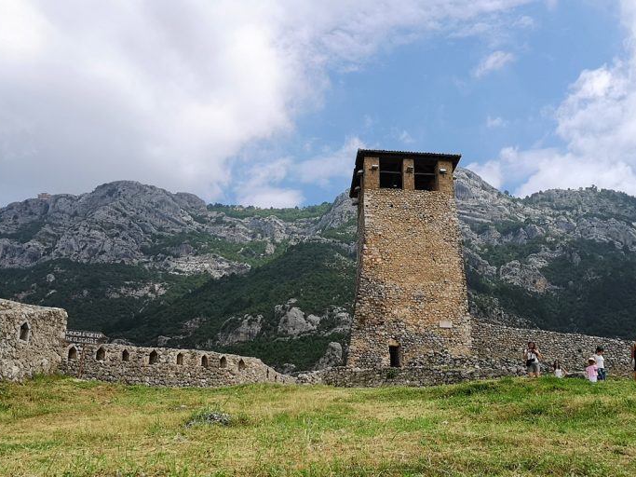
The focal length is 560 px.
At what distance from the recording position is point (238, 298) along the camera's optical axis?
2334 inches

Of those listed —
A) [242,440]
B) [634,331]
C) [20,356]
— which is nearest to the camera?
[242,440]

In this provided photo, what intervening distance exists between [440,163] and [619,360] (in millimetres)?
11346

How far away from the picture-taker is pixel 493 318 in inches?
1902

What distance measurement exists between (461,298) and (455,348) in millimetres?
2142

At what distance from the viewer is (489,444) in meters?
7.25

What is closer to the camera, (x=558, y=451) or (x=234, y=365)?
(x=558, y=451)

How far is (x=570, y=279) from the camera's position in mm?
67619

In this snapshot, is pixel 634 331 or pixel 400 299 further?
pixel 634 331

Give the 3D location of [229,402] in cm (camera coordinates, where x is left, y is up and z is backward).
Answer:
(221, -410, -1416)

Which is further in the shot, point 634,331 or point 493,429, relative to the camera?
point 634,331

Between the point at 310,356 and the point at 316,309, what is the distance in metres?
9.21

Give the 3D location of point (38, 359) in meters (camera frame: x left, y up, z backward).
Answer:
(7.86, -3.40, -16.02)

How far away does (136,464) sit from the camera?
6.59 metres

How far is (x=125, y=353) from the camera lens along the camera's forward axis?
17.9 meters

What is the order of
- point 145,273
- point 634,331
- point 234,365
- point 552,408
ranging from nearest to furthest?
point 552,408 < point 234,365 < point 634,331 < point 145,273

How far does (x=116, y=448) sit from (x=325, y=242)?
216 feet

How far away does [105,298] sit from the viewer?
68555 millimetres

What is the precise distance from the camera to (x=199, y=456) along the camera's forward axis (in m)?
7.04

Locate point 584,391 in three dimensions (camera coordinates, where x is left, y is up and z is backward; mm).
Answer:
(-5692, -3272, -11906)

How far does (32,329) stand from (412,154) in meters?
17.2

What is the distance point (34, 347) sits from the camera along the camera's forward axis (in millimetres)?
15944

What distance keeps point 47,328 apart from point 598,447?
592 inches
